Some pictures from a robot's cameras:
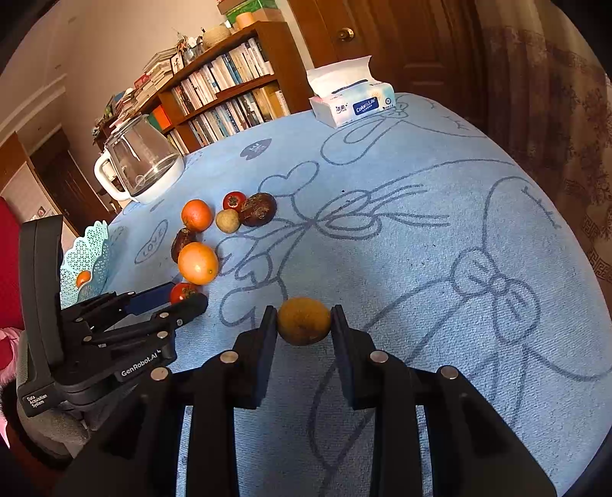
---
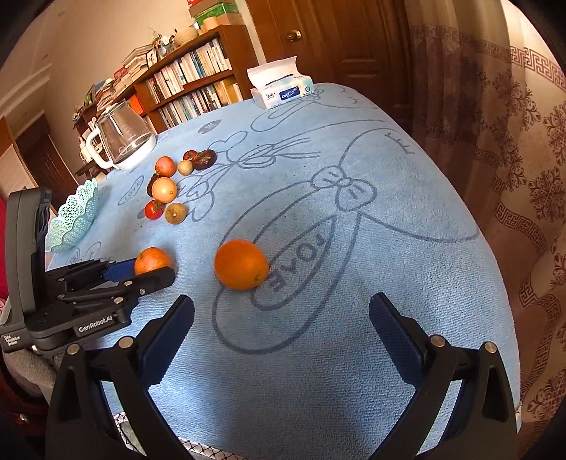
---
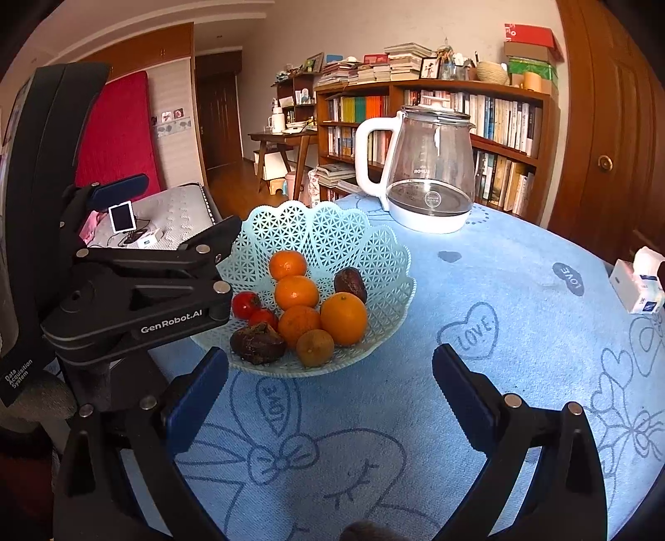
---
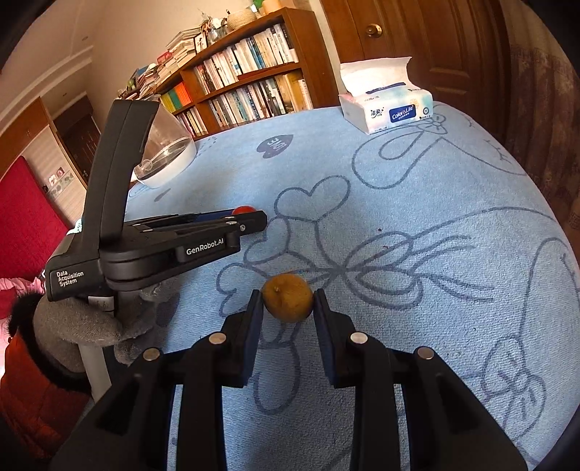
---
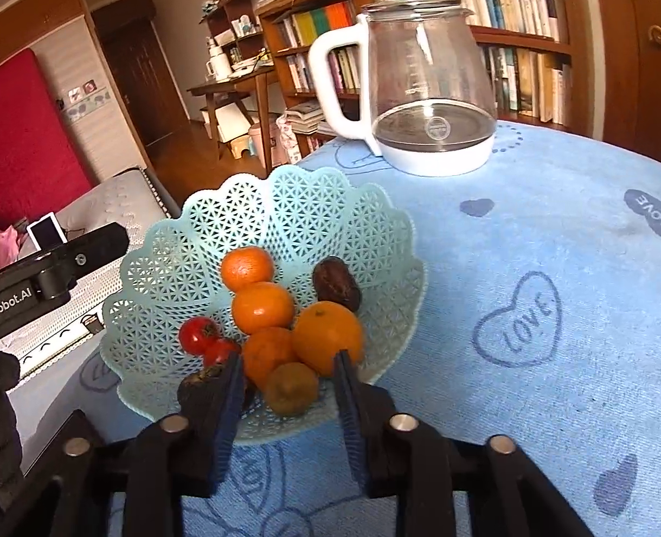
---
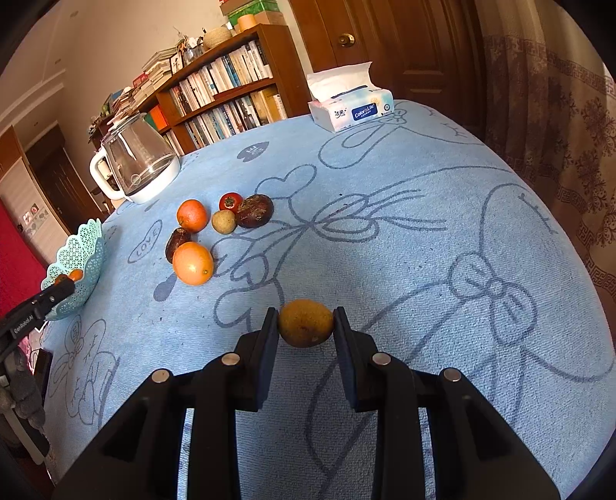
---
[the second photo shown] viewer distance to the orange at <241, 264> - 143 mm
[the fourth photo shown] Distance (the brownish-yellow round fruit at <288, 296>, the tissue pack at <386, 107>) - 282 mm
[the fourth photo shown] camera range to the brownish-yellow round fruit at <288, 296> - 111 mm
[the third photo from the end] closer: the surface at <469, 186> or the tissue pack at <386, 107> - the surface at <469, 186>
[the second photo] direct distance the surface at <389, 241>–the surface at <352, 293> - 51 mm
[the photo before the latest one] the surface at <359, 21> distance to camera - 274 mm
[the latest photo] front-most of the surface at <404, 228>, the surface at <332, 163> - the surface at <404, 228>
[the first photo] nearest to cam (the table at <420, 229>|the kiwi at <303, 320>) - the kiwi
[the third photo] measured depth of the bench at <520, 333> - 205 mm
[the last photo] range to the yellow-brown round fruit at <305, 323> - 108 mm
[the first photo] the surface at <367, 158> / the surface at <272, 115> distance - 948 mm
